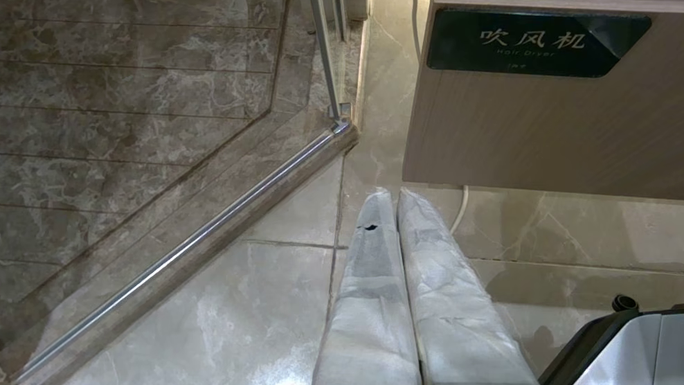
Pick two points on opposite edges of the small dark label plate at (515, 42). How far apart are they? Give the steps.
True span ≈ 9.9 cm
Opposite edges: (430, 39), (631, 47)
Span in the image = √((631 - 430)² + (47 - 39)²) = 201 px
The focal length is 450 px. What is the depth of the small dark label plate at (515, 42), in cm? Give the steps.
Distance = focal length × true span / span in the image = 450 × 9.9 / 201 = 22.2 cm
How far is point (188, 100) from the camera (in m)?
0.69
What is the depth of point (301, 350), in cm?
60.6
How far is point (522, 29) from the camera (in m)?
0.21
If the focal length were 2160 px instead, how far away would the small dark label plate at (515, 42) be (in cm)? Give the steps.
Distance = focal length × true span / span in the image = 2160 × 9.9 / 201 = 106.4 cm
